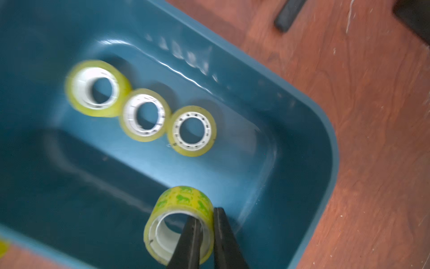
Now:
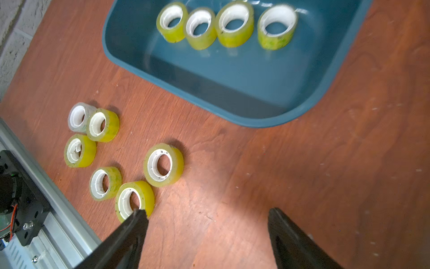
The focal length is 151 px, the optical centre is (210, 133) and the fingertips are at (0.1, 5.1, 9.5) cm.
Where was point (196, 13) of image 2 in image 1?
[141, 96]
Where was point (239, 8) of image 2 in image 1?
[201, 121]
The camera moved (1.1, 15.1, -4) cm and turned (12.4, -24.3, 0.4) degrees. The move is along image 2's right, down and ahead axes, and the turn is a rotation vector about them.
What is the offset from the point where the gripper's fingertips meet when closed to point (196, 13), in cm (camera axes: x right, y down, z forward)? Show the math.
Match in image 1: (141, 96)
Lens distortion: small
Corrected for the turn = (141, 96) rotated by (-12.4, 24.3, -0.4) degrees = (210, 132)
Shift in y = 132 - 13 = 119 px
Pixels from centre = 132 - 133 = -1 px
Depth = (focal length × move down - pixels from centre × move ahead) / shift = (151 × 15.1 - (-1) × (-4)) / 119 = (2280.1 - 4) / 119 = 2276.1 / 119 = 19.1 cm
Right of the camera ≈ -1.7 cm
Down from the camera ≈ -14.1 cm
From the fingertips = (right, down, depth) - fingertips = (-1.7, -14.1, 19.1) - (0.1, 5.1, 9.5) = (-1.8, -19.2, 9.6) cm
Between the fingers? no
